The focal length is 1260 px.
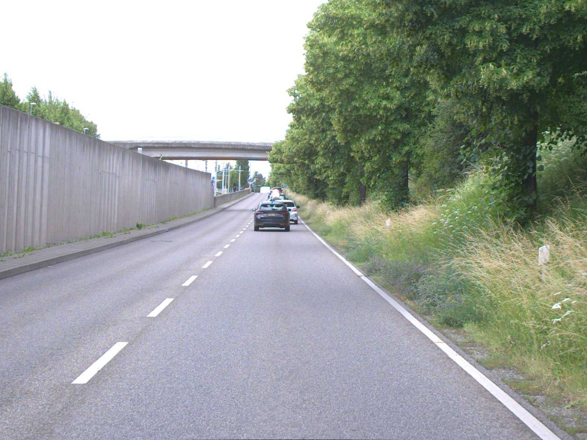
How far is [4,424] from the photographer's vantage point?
8588 millimetres

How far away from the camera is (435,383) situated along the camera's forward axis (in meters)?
10.8

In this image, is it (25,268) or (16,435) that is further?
(25,268)

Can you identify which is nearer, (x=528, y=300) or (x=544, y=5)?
(x=528, y=300)

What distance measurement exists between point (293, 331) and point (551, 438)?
6772mm

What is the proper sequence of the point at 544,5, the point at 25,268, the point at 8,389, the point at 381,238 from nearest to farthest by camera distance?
1. the point at 8,389
2. the point at 544,5
3. the point at 25,268
4. the point at 381,238

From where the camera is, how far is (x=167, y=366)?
11.7 m

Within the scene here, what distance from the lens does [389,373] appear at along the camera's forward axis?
37.6 ft

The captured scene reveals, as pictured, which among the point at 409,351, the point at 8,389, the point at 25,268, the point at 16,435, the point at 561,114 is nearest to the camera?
the point at 16,435

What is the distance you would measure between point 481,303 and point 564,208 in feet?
21.5

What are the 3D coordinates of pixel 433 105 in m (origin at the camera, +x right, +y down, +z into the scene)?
(4.35, -3.53, 39.12)

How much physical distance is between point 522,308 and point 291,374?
10.4ft

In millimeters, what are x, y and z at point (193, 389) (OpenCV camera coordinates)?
(-805, 1366, 10159)

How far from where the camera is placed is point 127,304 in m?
18.2

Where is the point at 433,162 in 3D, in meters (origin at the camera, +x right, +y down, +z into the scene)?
(4.35, -1.75, 38.99)

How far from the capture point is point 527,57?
18.3 metres

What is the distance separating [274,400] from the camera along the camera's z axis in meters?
9.74

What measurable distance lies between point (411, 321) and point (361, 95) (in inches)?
945

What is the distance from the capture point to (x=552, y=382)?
10690 millimetres

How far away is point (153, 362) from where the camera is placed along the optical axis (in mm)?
12120

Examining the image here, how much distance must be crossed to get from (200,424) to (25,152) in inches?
826

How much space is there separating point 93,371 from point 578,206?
9710 millimetres

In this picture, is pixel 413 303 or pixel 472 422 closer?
pixel 472 422
